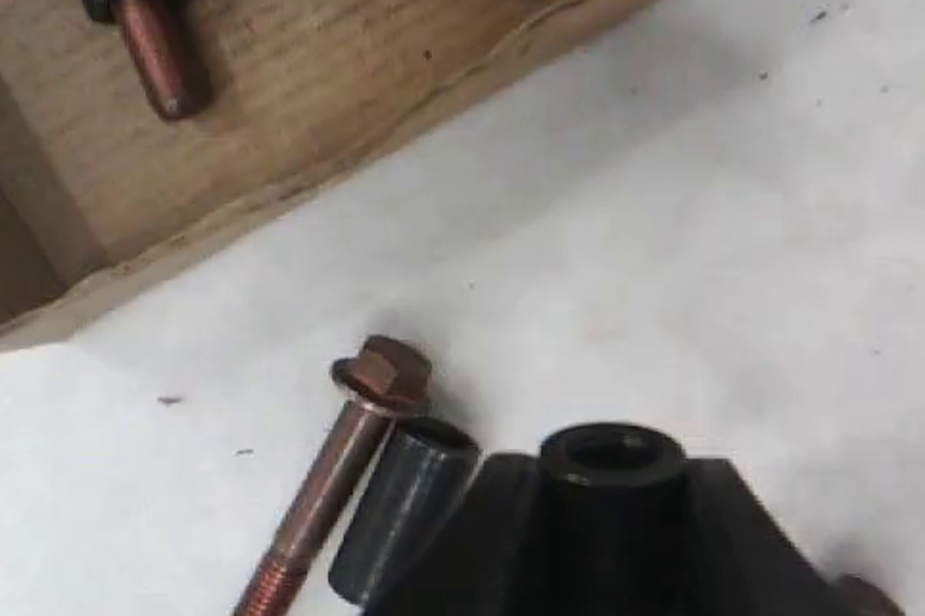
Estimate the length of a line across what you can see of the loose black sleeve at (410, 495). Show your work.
Physical size ≈ 3.7 cm
Edges: (356, 605), (446, 425)
Size in pixels = √((446 - 356)² + (605 - 425)²) = 201 px
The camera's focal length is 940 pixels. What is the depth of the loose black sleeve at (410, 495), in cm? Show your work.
Distance = focal length · physical size / size in pixels = 940 · 3.7 / 201 = 17.3 cm
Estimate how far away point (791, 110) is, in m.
0.18
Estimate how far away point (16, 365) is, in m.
0.20
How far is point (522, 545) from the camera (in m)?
0.09
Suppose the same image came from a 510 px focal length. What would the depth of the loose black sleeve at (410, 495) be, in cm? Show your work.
Distance = focal length · physical size / size in pixels = 510 · 3.7 / 201 = 9.4 cm
